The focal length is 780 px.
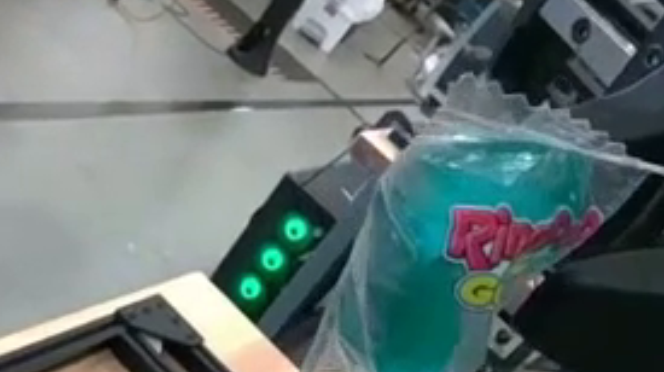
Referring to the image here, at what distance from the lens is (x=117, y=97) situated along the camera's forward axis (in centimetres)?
314.7

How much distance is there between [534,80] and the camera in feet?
0.707

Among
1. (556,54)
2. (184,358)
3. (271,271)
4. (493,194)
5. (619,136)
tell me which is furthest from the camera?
(271,271)

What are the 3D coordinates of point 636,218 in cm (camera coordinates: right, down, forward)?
(5.8, 0.6, 14.8)

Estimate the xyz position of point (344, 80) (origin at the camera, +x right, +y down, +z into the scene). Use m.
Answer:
(0.079, -0.669, 5.233)

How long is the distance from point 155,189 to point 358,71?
2969mm

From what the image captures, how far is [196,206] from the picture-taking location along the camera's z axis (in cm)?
284.5

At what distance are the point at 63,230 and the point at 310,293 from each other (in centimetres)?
87.5

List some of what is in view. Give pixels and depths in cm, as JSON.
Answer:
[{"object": "teal candy", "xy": [447, 291], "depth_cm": 9.6}]

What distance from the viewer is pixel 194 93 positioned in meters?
3.697

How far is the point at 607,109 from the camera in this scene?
0.434ft

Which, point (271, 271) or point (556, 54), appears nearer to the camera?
point (556, 54)

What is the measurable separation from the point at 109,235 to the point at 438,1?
3.544 metres

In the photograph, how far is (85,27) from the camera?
3.508 meters

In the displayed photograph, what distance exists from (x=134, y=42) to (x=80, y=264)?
5.853ft

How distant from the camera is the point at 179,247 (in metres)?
2.560

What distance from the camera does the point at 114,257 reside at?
2286 mm

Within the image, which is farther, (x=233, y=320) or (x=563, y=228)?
(x=233, y=320)
